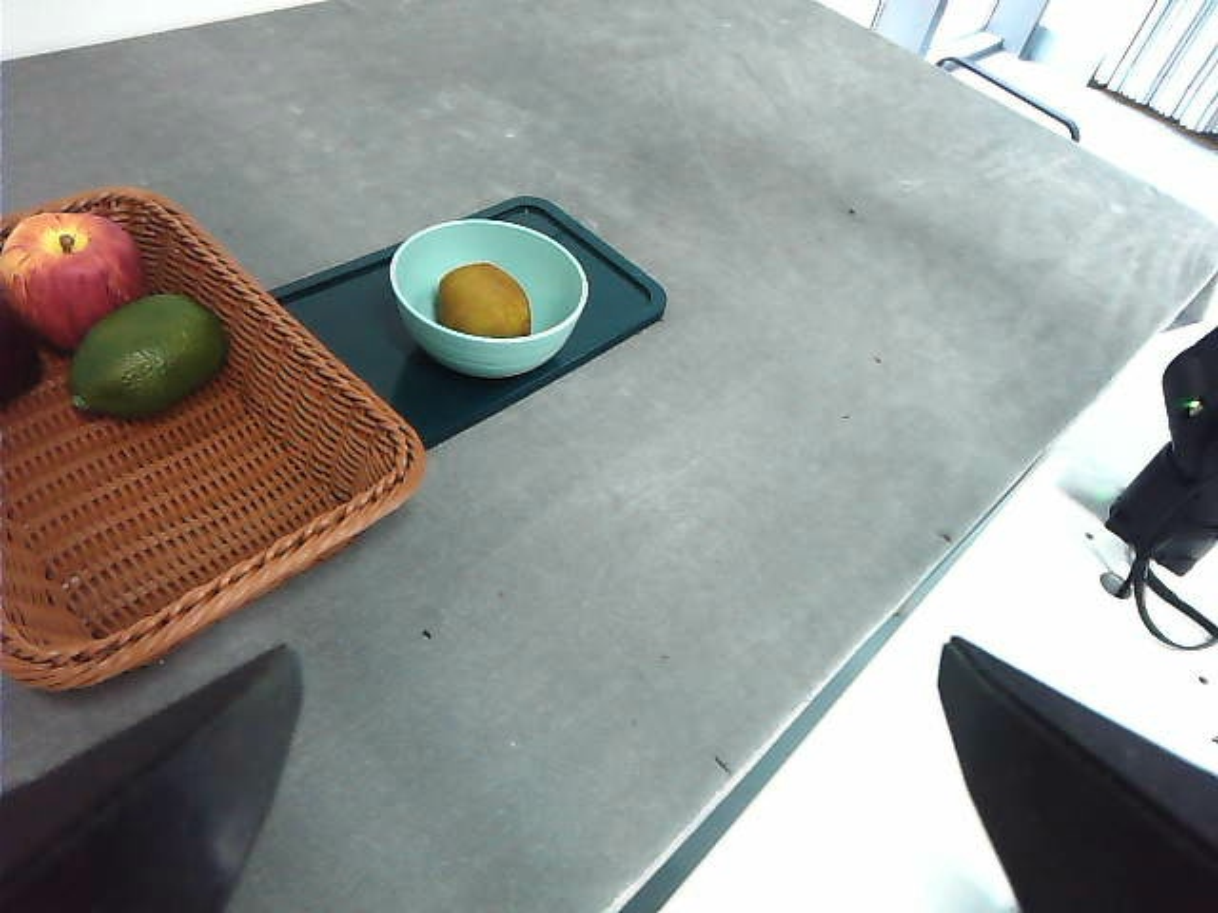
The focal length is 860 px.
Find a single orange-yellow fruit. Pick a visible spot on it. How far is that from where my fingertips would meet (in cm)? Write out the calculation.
Where the fingertips would meet: pixel (630, 665), depth ~ 12.3 cm
Single orange-yellow fruit: pixel (486, 297), depth ~ 53.5 cm
Ahead = object depth - fingertip depth = 53.5 - 12.3 = 41.2 cm
Right of the fingertips ~ -8.6 cm
Down from the fingertips ~ -12.9 cm
Distance = sqrt(ahead**2 + right**2 + down**2) = sqrt(41.2**2 + (-8.6)**2 + (-12.9)**2) = 44.0 cm
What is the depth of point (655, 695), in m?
0.432
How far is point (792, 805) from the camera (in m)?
0.408
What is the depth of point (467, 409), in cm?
53.4
